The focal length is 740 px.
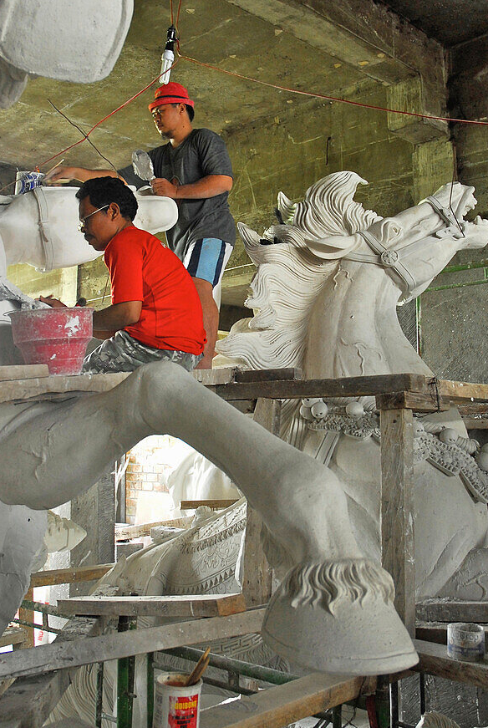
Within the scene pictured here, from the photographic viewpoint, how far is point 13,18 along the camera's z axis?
1.20m

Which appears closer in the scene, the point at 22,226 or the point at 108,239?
the point at 22,226

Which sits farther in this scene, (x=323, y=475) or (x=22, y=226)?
(x=22, y=226)

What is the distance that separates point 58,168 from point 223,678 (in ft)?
10.0

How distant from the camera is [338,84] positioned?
254 inches

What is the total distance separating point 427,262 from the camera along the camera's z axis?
349 cm

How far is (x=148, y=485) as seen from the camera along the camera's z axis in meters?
11.8

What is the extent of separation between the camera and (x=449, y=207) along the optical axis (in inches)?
139

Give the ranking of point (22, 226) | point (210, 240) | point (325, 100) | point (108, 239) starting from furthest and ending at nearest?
point (325, 100)
point (210, 240)
point (108, 239)
point (22, 226)

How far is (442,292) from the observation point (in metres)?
5.83

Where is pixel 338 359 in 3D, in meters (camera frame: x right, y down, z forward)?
(0.42, -0.02, 3.31)

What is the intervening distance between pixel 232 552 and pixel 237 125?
516 cm

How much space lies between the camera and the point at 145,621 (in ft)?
12.0

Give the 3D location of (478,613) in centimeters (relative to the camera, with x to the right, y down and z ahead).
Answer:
(78, 83, 253)

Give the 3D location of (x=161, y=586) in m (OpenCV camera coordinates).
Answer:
(-0.40, 1.08, 3.63)

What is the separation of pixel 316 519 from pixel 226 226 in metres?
2.91

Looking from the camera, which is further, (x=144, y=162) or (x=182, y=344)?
(x=144, y=162)

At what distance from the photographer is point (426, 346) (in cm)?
587

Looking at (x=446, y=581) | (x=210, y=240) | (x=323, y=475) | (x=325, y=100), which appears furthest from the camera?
(x=325, y=100)

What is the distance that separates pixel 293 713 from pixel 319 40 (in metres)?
4.79

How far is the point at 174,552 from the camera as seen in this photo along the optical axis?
145 inches

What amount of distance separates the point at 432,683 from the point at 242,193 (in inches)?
185

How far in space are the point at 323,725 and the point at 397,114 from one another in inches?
185
